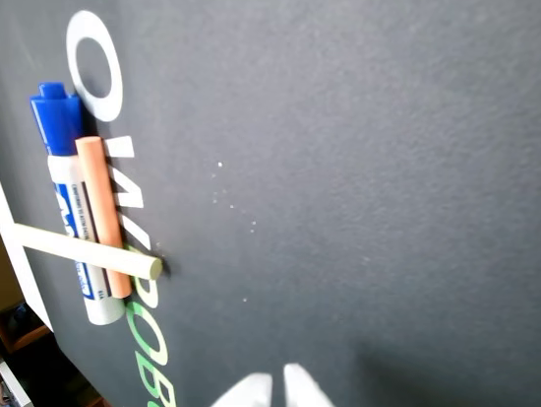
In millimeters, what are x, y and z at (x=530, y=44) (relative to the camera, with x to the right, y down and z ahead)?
(39, -24, 52)

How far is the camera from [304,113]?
0.261 ft

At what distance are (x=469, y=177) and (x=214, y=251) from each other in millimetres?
82

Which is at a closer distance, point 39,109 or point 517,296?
point 517,296

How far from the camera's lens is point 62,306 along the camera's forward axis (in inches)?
11.11

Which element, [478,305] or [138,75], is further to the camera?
[138,75]

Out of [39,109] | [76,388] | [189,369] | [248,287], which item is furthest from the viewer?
[76,388]

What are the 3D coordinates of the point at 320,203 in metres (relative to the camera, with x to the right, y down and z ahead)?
(0.012, 0.000, 0.084)

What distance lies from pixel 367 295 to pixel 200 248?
0.209 ft

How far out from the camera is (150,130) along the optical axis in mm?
120

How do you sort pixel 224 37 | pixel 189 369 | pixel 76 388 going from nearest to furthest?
pixel 224 37
pixel 189 369
pixel 76 388

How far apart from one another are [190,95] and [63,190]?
0.278ft

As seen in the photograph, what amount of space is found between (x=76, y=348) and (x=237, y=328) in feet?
0.835

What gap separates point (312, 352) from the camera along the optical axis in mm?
103

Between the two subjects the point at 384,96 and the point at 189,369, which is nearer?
the point at 384,96

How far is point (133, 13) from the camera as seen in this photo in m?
0.106

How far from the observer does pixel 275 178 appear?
0.091 meters

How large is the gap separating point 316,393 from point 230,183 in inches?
2.37

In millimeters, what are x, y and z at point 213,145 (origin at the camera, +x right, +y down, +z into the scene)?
(-17, -17, 102)

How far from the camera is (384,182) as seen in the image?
7.3 cm

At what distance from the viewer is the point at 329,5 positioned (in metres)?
0.069

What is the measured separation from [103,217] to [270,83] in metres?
0.108

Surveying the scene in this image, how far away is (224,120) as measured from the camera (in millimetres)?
96
